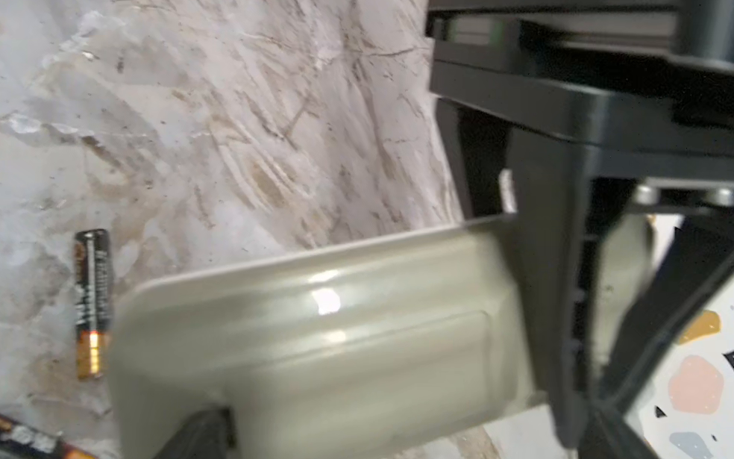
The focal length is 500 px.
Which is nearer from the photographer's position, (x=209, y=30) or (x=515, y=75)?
(x=515, y=75)

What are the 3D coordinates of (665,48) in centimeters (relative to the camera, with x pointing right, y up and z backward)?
(4.8, 2.7, -7.5)

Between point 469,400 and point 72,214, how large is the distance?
0.145 m

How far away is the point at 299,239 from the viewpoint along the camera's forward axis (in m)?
0.254

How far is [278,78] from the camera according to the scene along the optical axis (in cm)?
26.7

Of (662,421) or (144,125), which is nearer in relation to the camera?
(144,125)

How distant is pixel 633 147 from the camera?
0.296 feet

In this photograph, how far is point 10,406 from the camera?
0.162m

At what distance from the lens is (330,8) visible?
31.4 centimetres

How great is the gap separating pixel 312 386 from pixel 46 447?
10.1cm

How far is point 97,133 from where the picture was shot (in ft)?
0.631

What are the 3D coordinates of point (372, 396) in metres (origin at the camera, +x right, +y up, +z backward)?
(0.002, -0.031, -0.108)

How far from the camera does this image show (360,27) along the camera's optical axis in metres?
0.333

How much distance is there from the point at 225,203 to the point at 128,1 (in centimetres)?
9.0

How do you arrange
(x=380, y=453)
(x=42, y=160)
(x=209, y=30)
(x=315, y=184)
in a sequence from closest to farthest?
(x=380, y=453) < (x=42, y=160) < (x=209, y=30) < (x=315, y=184)

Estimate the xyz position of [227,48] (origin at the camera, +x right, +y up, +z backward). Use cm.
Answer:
(-6.8, 8.4, -24.5)

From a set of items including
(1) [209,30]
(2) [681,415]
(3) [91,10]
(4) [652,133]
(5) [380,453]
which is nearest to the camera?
(4) [652,133]

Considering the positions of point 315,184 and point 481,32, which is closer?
point 481,32

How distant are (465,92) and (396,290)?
0.149ft

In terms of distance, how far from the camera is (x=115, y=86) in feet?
0.657

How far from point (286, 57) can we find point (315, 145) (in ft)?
0.160

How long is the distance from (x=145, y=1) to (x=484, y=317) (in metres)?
0.195

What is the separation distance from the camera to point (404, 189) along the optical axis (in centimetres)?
32.9
